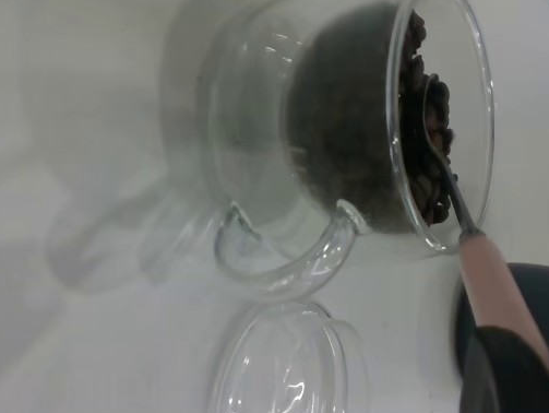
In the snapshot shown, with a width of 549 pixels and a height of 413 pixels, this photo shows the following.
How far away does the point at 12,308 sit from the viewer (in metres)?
0.176

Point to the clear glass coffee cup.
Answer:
[342, 139]

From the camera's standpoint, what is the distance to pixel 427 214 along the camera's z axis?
22.7cm

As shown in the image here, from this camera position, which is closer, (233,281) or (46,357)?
(46,357)

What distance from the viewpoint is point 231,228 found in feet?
0.803

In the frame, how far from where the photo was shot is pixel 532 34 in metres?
0.615

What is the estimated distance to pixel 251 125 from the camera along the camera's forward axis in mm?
252

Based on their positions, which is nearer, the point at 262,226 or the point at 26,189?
the point at 26,189

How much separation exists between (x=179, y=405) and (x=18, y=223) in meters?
0.087

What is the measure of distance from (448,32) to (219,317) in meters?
0.131

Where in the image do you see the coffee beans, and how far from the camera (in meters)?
(425, 139), 0.224 meters

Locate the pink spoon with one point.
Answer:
(496, 282)

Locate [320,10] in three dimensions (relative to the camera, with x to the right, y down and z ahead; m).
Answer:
(0.020, -0.087, 0.302)

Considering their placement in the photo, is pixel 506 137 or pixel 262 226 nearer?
pixel 262 226

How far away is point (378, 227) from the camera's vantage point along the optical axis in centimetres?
20.9

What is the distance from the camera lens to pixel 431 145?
22.7 centimetres

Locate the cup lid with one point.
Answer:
(283, 401)

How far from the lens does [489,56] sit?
1.697 feet

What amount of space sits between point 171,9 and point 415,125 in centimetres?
9.0

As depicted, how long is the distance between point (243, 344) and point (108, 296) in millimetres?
70

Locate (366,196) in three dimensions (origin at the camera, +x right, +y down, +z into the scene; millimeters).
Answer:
(28, -3, 201)
